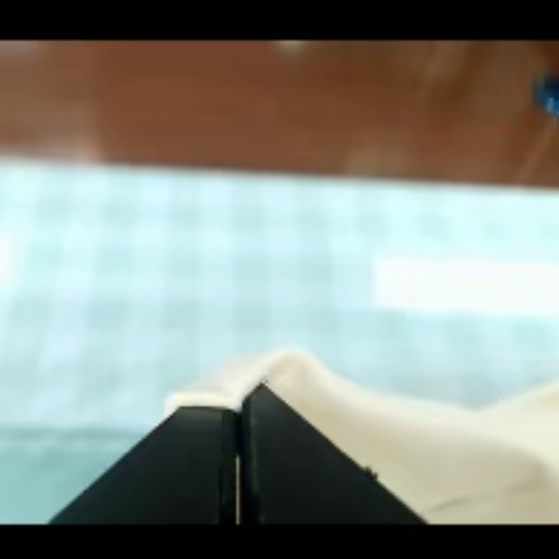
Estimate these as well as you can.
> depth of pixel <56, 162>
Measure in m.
0.841m.
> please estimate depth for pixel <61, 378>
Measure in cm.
66.0cm, roughly.
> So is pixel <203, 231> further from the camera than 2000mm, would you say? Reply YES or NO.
NO
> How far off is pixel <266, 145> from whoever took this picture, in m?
About 0.914m.
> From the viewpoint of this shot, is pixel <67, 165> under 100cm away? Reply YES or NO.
YES
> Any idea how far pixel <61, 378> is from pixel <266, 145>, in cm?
The distance is about 42.0cm.
